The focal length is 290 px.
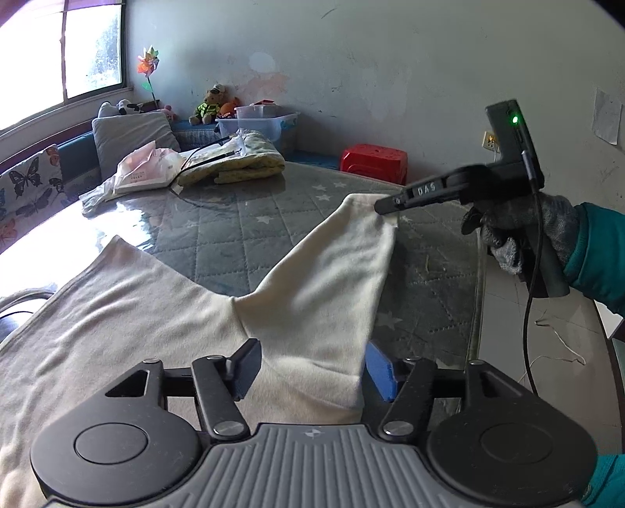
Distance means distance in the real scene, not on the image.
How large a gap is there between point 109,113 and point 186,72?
673mm

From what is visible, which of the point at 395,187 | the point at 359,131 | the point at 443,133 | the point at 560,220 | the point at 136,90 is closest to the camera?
the point at 560,220

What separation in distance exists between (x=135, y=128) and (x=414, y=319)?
206.4cm

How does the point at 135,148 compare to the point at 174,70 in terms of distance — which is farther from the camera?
the point at 174,70

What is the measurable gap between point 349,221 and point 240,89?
1.829 meters

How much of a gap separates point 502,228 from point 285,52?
1737mm

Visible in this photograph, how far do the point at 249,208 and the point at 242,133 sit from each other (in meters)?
0.277

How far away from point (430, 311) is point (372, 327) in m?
0.063

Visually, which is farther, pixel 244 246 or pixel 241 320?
pixel 244 246

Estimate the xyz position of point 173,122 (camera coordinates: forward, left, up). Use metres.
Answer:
(1.843, 1.102, 1.173)

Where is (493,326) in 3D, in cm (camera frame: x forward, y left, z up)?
(107.8, -78.0, -23.3)

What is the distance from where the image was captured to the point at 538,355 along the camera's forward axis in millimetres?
918

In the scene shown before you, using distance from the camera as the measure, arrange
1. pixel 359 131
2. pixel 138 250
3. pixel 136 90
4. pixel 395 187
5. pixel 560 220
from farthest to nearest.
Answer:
pixel 136 90 → pixel 359 131 → pixel 395 187 → pixel 138 250 → pixel 560 220

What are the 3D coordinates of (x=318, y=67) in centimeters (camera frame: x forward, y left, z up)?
(134.8, -1.8, 116.2)

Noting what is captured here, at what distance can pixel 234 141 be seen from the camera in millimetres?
517

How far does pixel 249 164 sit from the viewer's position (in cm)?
45.1

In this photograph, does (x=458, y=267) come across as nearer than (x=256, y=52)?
Yes

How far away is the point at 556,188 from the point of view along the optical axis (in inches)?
43.92

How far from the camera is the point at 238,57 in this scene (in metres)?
1.472

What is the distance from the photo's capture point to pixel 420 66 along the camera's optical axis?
1122 millimetres

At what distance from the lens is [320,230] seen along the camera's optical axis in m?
0.290

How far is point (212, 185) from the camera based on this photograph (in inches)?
17.80

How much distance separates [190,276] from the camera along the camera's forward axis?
0.262 m
